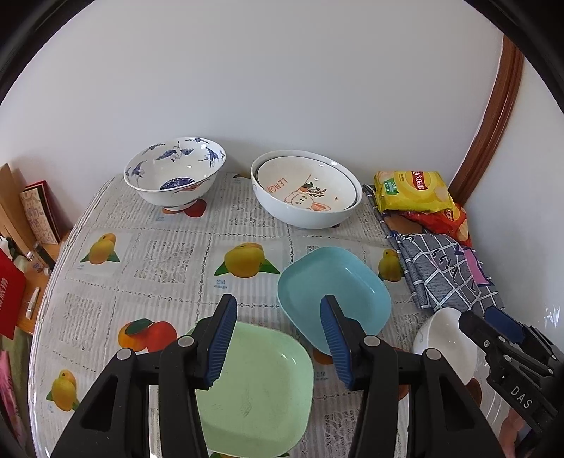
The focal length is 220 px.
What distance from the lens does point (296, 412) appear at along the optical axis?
0.170m

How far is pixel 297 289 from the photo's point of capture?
0.917 feet

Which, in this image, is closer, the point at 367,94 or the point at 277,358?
the point at 277,358

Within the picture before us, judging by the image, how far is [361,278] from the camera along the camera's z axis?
11.72 inches

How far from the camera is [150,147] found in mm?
331

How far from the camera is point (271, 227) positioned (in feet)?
1.165

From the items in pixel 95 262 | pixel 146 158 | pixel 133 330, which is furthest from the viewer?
pixel 146 158

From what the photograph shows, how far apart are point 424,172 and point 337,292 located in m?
0.334

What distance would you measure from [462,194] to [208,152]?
71.9cm

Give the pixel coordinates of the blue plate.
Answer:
(335, 292)

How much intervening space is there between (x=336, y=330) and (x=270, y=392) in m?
0.162

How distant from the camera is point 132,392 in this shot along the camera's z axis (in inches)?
1.75

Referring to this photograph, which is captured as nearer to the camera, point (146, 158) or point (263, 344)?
point (263, 344)

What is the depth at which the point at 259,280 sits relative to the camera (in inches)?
11.32

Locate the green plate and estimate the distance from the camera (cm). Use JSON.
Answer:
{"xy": [261, 391], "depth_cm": 19.1}

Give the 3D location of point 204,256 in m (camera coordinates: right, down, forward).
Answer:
(-0.105, 0.016, 0.296)

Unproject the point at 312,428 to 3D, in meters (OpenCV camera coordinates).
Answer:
(0.038, 0.202, 0.174)

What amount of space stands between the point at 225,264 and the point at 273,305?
0.085 metres

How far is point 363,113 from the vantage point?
37.0 cm
